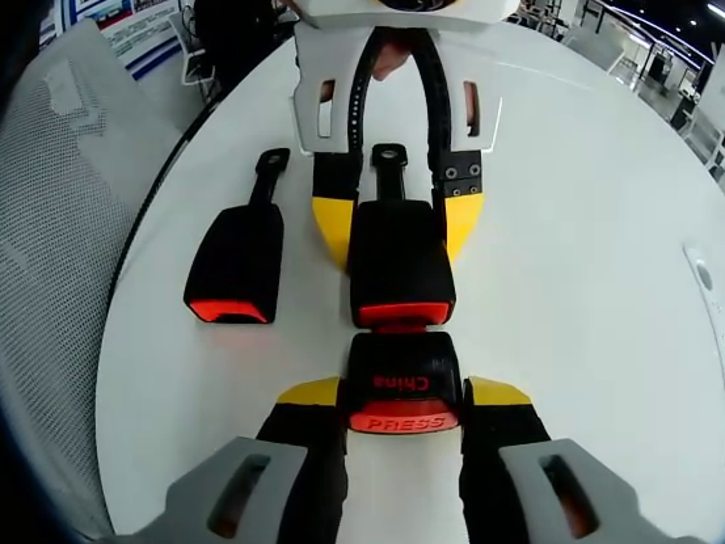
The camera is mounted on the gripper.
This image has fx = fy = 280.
sensor-to-pixel 278,241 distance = 16 centimetres
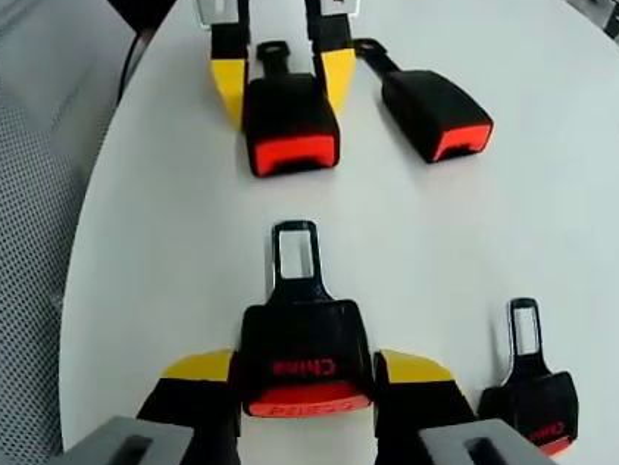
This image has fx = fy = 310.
sensor-to-pixel 297,327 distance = 12 centimetres
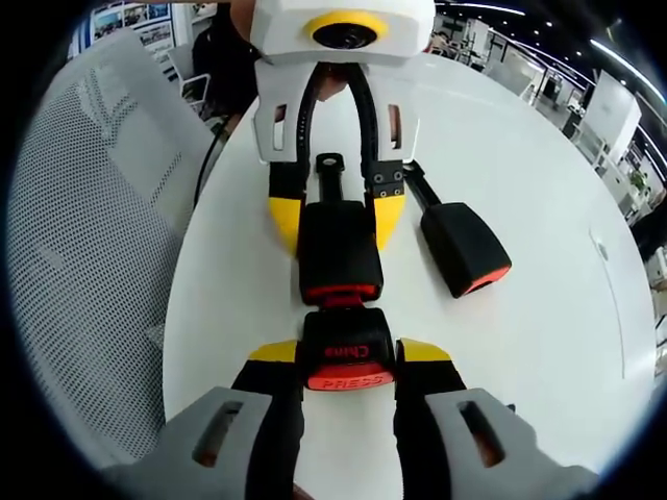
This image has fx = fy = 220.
sensor-to-pixel 385,108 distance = 11 centimetres
